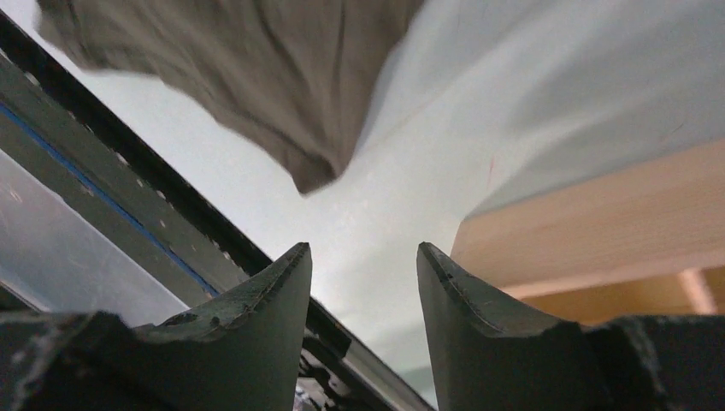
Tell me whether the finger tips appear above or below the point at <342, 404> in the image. Above
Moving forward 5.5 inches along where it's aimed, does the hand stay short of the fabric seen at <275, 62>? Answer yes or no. No
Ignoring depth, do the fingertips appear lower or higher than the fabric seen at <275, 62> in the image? Lower
